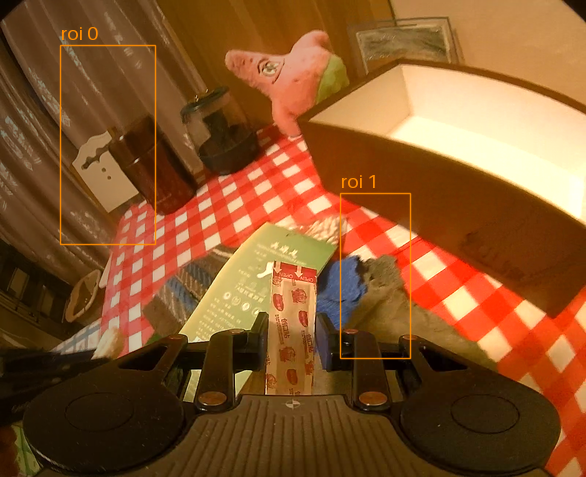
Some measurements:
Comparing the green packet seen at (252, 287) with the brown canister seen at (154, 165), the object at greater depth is the brown canister.
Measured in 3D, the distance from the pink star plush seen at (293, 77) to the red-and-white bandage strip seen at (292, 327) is 0.465 m.
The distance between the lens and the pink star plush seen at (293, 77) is 0.427 m.
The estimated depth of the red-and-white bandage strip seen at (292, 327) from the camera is 0.130 m.
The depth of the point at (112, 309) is 0.401 m.
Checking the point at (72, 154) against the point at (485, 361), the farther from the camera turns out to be the point at (72, 154).
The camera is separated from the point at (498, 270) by 0.204 m.
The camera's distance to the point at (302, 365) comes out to 0.126 m.
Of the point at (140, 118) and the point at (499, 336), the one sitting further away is the point at (140, 118).
